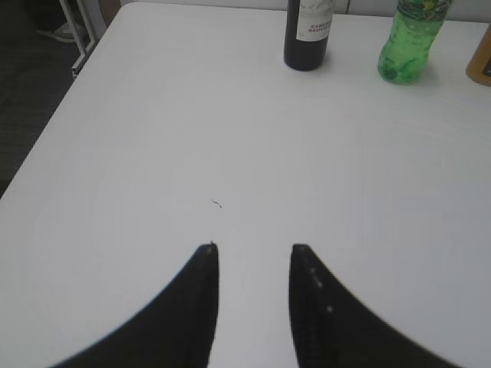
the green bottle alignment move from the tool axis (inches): 7.5 right, 3.4 up
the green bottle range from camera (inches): 17.1
